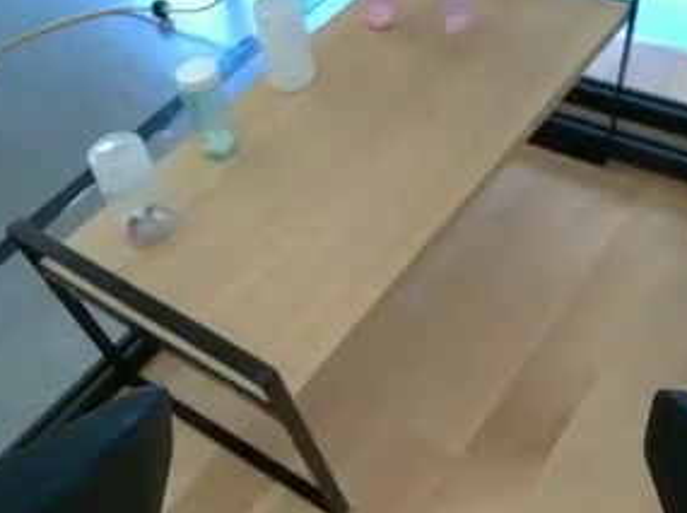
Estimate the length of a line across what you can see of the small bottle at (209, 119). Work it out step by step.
True size ~ 6.7 cm
Opposite edges: (192, 59), (221, 158)
Size in the image = sqrt((221 - 192)**2 + (158 - 59)**2) = 103 px
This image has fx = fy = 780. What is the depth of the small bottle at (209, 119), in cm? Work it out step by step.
Depth = focal length * true size / size in the image = 780 * 6.7 / 103 = 50.7 cm
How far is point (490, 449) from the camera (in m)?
0.510
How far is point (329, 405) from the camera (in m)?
0.549
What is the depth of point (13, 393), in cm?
169.5
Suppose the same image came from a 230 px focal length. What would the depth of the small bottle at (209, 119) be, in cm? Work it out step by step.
Depth = focal length * true size / size in the image = 230 * 6.7 / 103 = 15.0 cm
